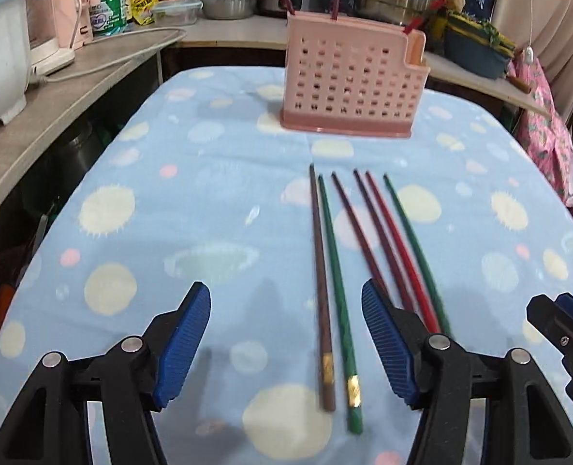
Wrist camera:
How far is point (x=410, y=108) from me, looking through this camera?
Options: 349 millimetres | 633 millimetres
349 millimetres
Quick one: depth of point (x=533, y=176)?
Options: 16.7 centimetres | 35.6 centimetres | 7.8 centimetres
35.6 centimetres
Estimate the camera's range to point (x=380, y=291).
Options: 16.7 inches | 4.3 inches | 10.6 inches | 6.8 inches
4.3 inches
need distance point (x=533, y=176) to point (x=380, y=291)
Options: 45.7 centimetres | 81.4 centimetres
45.7 centimetres
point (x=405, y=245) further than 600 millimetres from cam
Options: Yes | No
No
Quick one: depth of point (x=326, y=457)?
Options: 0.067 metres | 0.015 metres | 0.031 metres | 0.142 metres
0.142 metres
